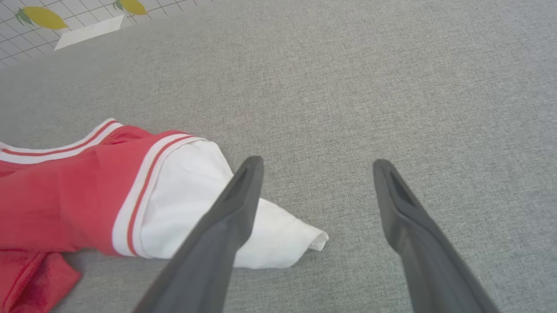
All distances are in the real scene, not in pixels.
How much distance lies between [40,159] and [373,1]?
347mm

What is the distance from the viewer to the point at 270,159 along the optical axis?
209 millimetres

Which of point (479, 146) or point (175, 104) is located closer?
point (479, 146)

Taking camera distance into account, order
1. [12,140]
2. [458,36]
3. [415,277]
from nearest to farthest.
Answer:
[415,277]
[458,36]
[12,140]

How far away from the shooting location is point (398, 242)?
0.08 meters

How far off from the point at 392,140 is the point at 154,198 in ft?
0.53

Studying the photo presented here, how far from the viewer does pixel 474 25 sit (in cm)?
22.8

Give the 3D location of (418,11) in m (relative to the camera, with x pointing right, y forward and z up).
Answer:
(0.136, 0.249, 0.141)

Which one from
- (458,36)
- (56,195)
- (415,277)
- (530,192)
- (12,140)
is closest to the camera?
(415,277)

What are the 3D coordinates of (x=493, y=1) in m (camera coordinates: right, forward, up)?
(0.207, 0.237, 0.149)

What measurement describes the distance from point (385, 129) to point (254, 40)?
163 mm

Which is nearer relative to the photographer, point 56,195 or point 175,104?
point 56,195

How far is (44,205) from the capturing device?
19.5cm

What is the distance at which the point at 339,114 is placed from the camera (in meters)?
0.21

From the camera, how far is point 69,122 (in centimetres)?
28.9

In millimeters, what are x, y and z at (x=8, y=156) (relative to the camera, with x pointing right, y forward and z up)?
(-250, 278, 1)

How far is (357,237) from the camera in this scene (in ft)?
0.56

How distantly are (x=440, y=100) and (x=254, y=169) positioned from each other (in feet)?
0.56

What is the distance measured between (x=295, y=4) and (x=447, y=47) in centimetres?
16.8

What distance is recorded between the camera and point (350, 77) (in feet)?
0.74

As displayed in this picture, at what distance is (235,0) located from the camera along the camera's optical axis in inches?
13.51

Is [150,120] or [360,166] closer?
[360,166]

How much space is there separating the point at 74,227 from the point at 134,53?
0.22 m
